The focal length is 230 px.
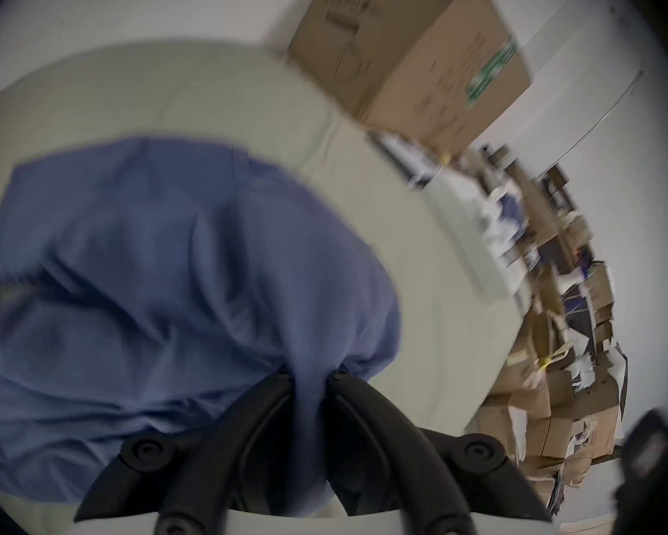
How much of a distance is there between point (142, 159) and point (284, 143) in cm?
19.2

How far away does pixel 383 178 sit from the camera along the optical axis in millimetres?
369

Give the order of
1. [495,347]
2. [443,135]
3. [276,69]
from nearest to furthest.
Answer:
[495,347] < [276,69] < [443,135]

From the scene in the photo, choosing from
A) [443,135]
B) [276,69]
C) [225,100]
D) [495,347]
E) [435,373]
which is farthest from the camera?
[443,135]

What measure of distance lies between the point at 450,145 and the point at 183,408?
905mm

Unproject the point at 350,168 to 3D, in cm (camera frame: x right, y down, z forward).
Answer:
(2.8, -15.5, 33.5)

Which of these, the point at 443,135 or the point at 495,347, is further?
the point at 443,135

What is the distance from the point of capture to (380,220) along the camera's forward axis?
307 mm

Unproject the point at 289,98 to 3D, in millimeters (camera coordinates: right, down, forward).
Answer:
(-83, -341, 371)

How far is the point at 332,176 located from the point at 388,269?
149 mm

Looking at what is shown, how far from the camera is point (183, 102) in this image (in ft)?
0.77

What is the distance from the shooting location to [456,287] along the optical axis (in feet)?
1.10

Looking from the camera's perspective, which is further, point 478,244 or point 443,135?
point 443,135

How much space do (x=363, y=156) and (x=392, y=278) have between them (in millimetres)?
239

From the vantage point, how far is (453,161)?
0.69 meters

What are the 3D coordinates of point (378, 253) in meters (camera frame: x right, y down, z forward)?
(0.054, -0.017, 0.274)

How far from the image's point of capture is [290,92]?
39.2cm

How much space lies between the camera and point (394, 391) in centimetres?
20.0

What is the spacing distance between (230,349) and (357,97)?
0.56 metres

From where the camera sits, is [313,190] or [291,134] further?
[291,134]

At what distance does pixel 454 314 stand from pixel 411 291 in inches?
3.66

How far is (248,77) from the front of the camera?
356mm

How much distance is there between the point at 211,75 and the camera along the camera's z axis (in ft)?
1.00
